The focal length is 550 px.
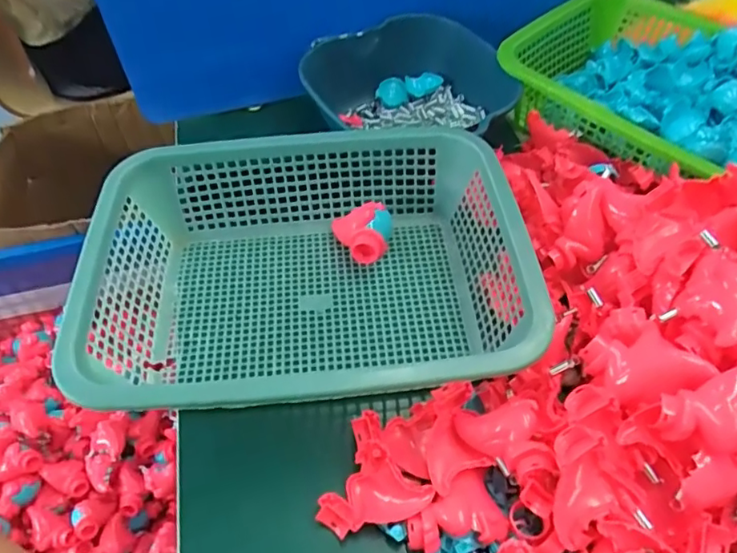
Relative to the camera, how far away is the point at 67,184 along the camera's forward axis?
1.271 metres

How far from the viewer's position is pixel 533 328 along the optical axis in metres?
0.384

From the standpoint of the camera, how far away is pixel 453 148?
1.722 feet

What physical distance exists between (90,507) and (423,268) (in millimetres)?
663

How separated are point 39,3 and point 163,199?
2.753ft

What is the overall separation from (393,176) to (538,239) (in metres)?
0.154

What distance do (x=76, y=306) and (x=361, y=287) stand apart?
24.0cm

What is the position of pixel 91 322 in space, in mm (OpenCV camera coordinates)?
(-207, 35, 413)

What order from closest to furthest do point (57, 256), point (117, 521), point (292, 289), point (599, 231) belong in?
point (599, 231) < point (292, 289) < point (117, 521) < point (57, 256)

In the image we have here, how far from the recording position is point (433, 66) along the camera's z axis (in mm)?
685

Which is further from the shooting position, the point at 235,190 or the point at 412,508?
the point at 235,190

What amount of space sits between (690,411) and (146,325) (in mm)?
414

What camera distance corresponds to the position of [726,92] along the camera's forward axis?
1.970 feet

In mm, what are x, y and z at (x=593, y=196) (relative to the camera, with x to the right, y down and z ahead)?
(189, -67, 464)

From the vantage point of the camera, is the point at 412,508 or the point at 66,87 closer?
the point at 412,508

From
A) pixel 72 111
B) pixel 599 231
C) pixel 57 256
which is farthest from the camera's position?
pixel 72 111

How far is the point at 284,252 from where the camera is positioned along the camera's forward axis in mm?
554

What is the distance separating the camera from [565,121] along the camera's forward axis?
0.615 m

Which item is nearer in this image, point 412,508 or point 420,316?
point 412,508

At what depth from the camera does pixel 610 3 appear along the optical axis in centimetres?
71.2

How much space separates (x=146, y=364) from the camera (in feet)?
1.511

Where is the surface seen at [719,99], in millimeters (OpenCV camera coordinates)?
(379, -190, 594)

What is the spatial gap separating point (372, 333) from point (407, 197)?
0.504 feet
